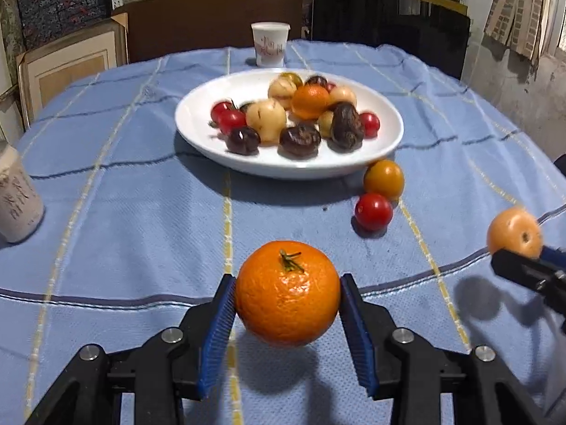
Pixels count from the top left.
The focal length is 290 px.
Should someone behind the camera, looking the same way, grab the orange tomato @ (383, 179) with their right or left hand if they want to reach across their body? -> left
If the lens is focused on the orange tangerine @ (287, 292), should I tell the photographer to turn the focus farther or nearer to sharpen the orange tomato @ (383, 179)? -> farther
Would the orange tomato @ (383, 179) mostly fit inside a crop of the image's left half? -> no
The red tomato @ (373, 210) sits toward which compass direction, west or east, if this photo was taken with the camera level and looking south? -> west
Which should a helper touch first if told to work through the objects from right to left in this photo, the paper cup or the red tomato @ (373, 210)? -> the red tomato
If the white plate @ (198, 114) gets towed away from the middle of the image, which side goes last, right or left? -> right
